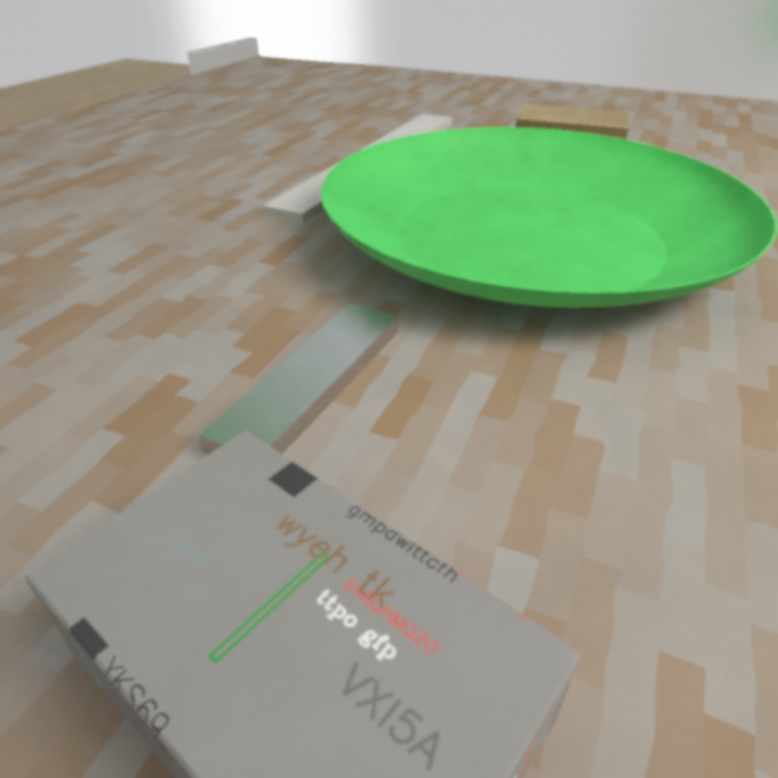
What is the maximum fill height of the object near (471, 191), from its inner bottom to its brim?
3 cm

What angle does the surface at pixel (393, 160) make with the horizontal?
39°

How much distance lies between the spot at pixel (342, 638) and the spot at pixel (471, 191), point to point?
40 cm

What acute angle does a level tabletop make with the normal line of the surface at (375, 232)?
65°

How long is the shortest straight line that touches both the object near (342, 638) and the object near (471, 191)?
14 cm

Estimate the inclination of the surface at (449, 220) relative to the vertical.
90°

